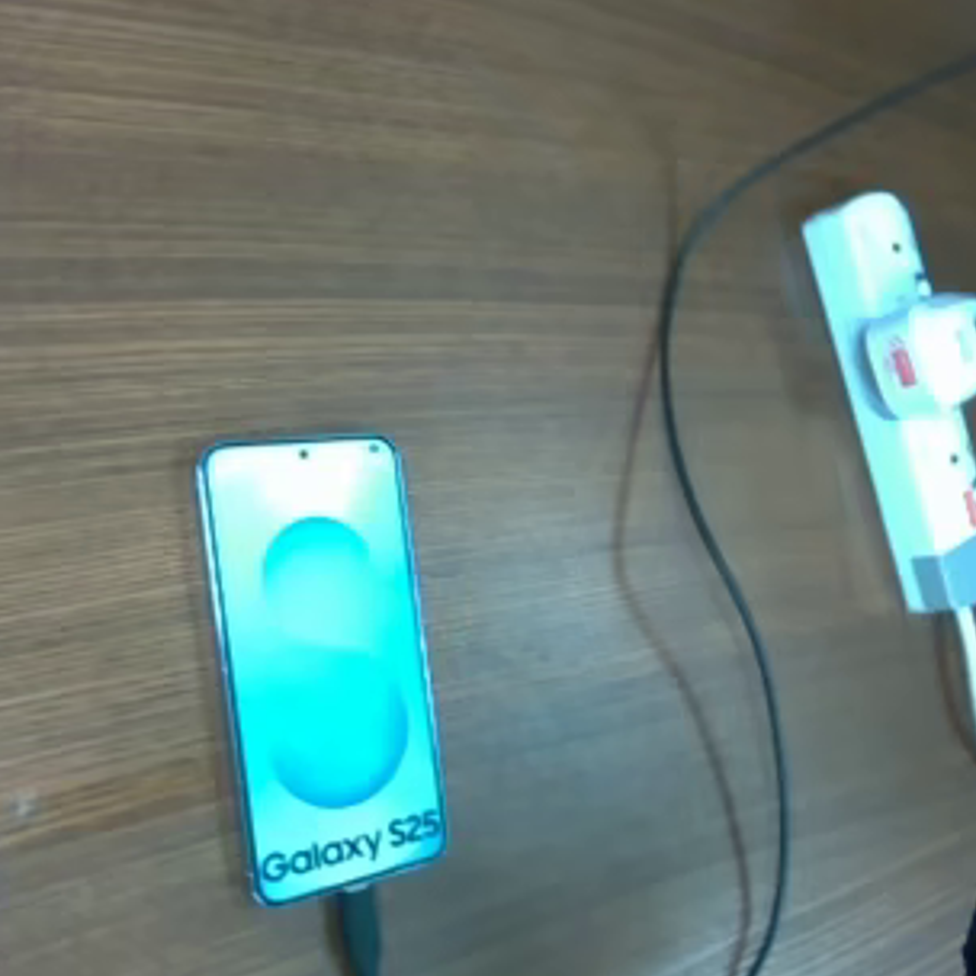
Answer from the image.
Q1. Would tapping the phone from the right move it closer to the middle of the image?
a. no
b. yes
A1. a

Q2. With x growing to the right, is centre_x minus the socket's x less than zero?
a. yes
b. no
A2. a

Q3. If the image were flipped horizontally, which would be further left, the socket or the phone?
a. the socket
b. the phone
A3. a

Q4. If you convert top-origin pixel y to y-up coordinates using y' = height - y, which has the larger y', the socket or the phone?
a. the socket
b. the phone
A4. a

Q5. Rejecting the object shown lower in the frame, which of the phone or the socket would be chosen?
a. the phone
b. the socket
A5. b

